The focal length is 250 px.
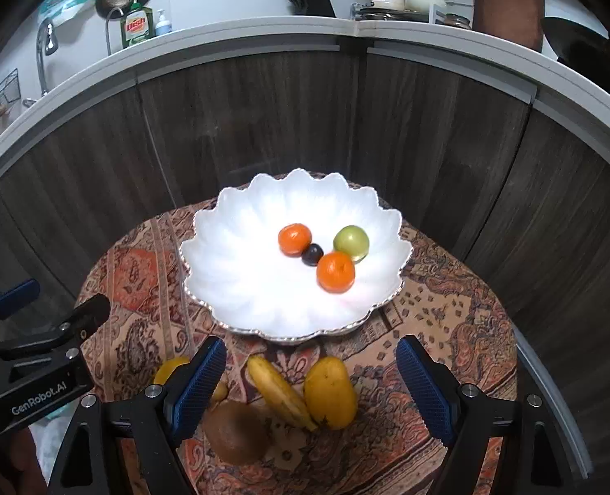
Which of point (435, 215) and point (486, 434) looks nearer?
point (486, 434)

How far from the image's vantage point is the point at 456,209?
1.232 feet

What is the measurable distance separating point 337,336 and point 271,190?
24.7 cm

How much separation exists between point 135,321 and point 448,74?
585 millimetres

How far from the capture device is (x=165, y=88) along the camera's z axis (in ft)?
1.094

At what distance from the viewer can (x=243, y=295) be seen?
31.0 cm

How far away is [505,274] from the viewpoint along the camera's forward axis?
0.314m

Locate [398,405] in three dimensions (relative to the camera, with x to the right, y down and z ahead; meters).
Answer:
(0.099, 0.164, 0.216)

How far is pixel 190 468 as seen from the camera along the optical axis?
0.164 m

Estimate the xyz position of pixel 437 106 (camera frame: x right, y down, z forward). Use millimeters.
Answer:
(211, -236, 325)

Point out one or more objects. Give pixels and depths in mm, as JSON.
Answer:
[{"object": "small dark plum", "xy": [313, 253], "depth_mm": 333}, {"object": "fuzzy brown kiwi", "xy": [237, 432], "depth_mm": 168}, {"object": "white scalloped porcelain bowl", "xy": [242, 269], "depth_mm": 341}, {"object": "round green apple-like fruit", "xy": [350, 241], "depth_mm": 323}, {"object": "yellow banana", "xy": [280, 392], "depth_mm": 212}, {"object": "yellow oval mango", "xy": [330, 392], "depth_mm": 204}]

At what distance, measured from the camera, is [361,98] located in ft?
1.623

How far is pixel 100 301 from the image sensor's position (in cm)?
11.9

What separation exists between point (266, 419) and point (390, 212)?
0.980 ft

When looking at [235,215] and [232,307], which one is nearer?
[232,307]

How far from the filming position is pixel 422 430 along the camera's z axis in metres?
0.191

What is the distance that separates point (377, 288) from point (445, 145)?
0.269 metres

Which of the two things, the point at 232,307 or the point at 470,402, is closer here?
the point at 470,402
